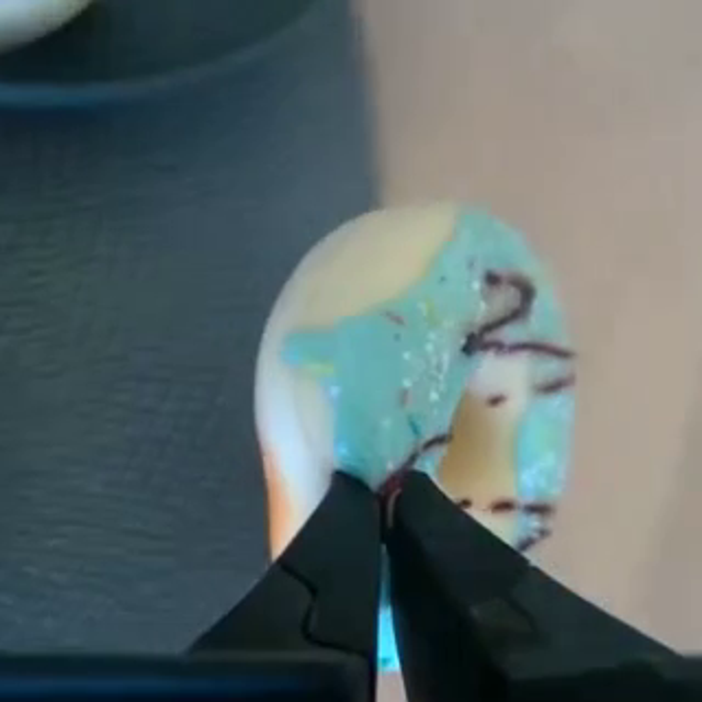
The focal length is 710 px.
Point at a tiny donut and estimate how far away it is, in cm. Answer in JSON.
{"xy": [413, 369], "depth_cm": 10.8}
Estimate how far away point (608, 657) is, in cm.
5.5
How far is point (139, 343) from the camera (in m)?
0.160
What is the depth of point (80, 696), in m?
0.035
